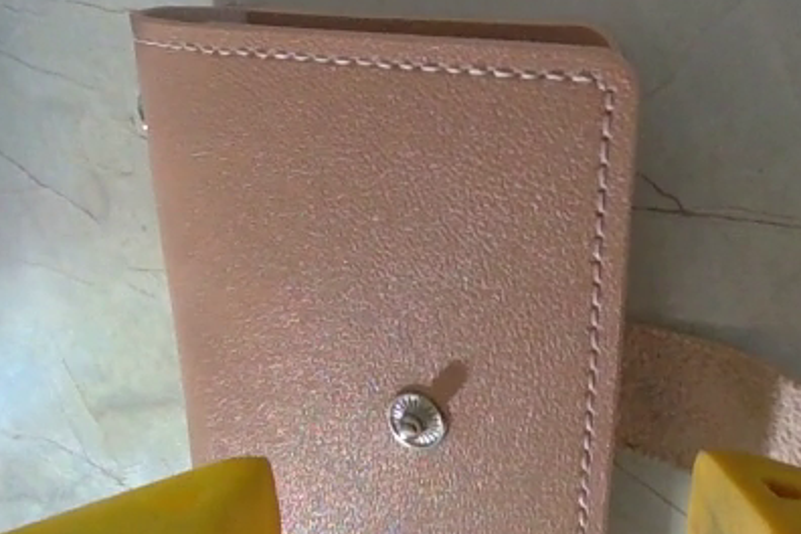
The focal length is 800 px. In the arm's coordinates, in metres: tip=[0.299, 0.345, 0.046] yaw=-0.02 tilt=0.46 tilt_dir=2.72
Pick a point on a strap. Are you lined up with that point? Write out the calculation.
Strap: at (694, 397)
Where the gripper would land: (521, 439)
Gap right in the image ≈ 0.020 m
Gap up in the image ≈ 0.002 m
Image right, in the arm's axes = (cos(yaw), sin(yaw)) = (cos(-0.02), sin(-0.02)) = (1.000, -0.020)
Image up, in the arm's axes = (-sin(yaw), cos(yaw)) = (0.020, 1.000)
Move = gap right * image right + gap up * image up = 0.020 * (1.000, -0.020) + 0.002 * (0.020, 1.000) = (0.020, 0.002) m
New position = tip + move = (0.299, 0.345) + (0.020, 0.002) = (0.319, 0.347) m
Distance to move = sqrt(0.020^2 + 0.002^2) = 0.02010 m
Lined up (within 0.02 m)? 0.02010 >= 0.02, so no
